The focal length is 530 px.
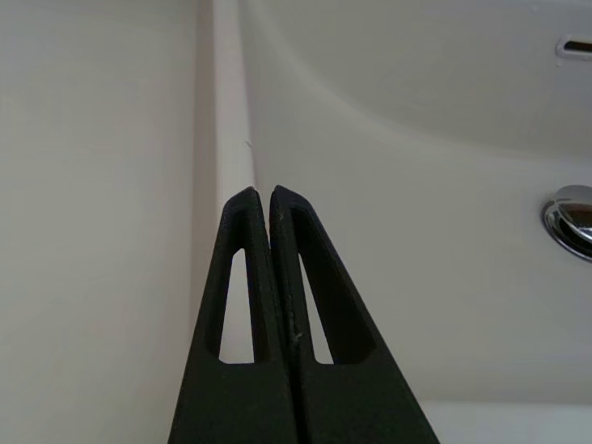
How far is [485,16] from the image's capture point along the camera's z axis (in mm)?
417

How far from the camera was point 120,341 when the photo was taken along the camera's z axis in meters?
0.210

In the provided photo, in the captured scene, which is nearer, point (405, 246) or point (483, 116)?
point (405, 246)

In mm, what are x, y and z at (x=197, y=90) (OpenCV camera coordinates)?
(-63, -83, 326)

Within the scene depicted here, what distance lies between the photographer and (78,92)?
0.314 metres

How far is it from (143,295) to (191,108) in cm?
14.5

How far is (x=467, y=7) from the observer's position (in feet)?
1.348

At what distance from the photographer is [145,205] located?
26.4 cm

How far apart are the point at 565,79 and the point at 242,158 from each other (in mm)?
361

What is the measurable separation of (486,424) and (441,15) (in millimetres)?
342

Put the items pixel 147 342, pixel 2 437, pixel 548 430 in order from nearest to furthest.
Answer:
pixel 548 430 → pixel 2 437 → pixel 147 342

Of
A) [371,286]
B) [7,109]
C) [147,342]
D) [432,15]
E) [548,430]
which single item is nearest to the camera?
[548,430]

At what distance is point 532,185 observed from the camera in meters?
0.461

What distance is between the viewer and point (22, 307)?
20.8cm

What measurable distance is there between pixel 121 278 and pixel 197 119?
0.378 feet

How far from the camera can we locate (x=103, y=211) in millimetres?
254

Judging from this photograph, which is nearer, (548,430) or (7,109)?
(548,430)

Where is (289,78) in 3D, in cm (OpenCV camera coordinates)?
(-0.6, -10.8, 40.3)

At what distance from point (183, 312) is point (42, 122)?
151mm

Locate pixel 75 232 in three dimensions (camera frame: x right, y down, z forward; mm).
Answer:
(-107, 5, 242)

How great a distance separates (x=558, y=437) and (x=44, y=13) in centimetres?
40.1

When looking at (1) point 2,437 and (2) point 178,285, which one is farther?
(2) point 178,285

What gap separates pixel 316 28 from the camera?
39.8 centimetres
